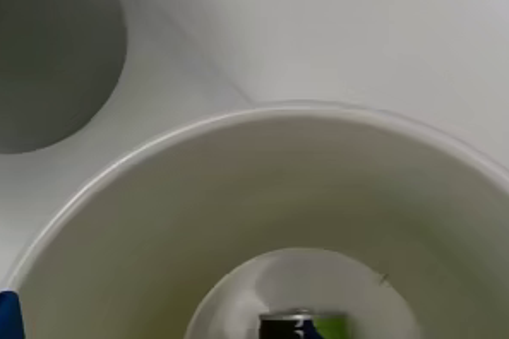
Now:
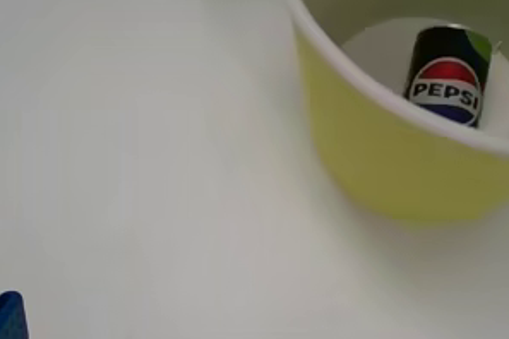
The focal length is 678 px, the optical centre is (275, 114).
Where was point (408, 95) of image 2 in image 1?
out of view
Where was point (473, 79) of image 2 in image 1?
out of view
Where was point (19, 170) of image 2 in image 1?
out of view
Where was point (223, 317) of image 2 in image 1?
out of view
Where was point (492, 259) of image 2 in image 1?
out of view
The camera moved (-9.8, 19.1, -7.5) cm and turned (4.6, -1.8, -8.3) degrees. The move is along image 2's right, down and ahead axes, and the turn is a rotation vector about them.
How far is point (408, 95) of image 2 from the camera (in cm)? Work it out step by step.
Match in image 1: out of view, so can't triangulate
Estimated depth ≈ 40.5 cm
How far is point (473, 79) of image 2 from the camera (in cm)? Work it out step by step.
Match in image 1: out of view, so can't triangulate
Estimated depth ≈ 40.4 cm
